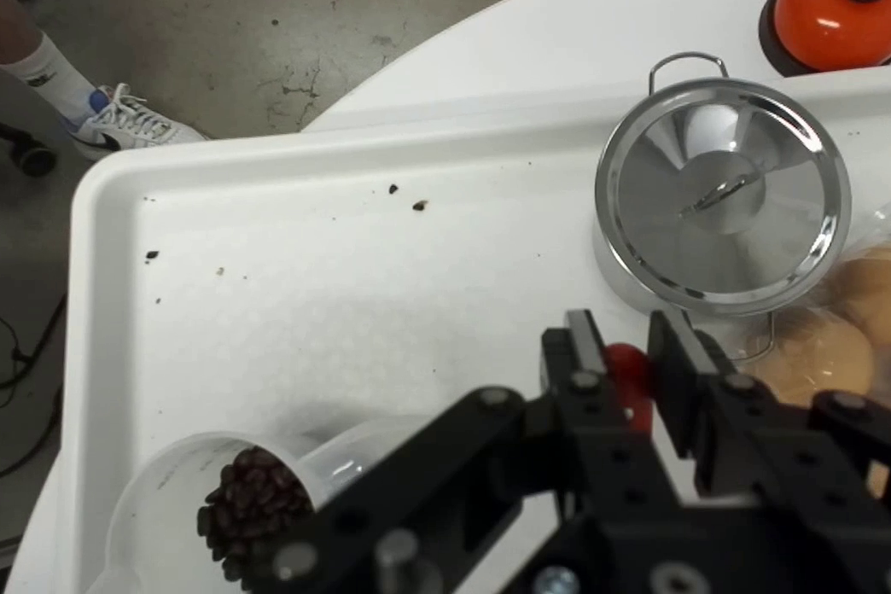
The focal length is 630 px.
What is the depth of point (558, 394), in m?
0.125
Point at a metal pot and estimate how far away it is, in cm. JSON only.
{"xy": [724, 194], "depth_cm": 25.1}
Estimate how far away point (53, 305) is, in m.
1.175
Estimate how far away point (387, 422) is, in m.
0.287
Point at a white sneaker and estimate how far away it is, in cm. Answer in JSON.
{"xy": [125, 127], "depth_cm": 113.3}
